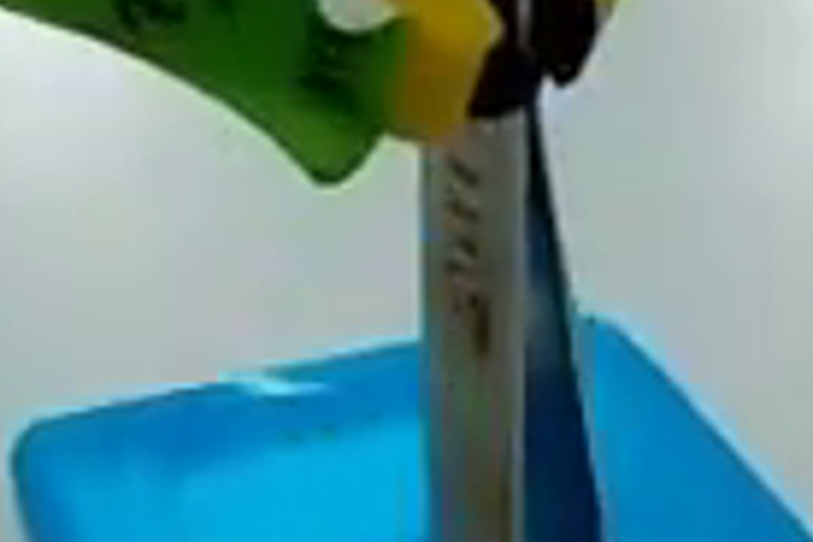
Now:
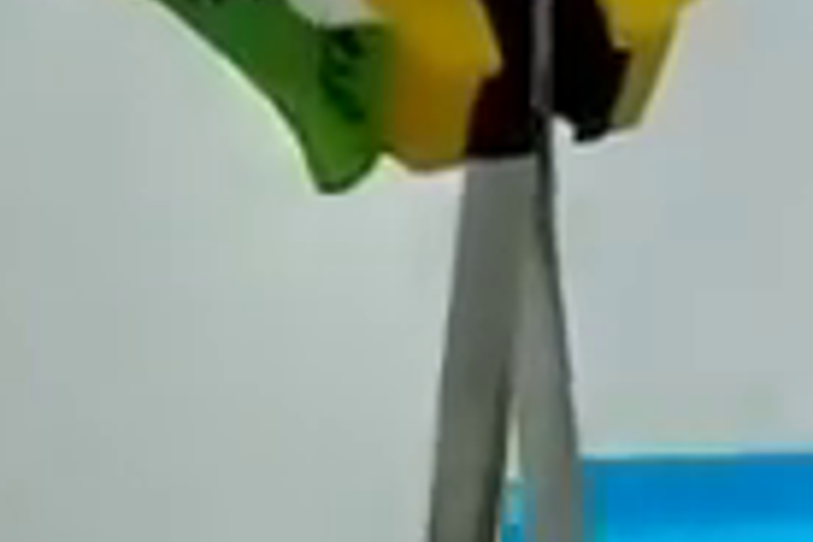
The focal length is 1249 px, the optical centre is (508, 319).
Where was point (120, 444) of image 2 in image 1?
out of view
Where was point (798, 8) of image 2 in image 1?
out of view
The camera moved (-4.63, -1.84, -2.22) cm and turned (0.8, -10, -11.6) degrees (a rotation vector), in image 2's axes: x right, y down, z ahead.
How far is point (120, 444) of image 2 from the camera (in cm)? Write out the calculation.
Match in image 1: out of view, so can't triangulate
Estimated depth ≈ 27.7 cm
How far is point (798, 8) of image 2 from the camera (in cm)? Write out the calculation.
Match in image 1: out of view, so can't triangulate
Estimated depth ≈ 59.9 cm
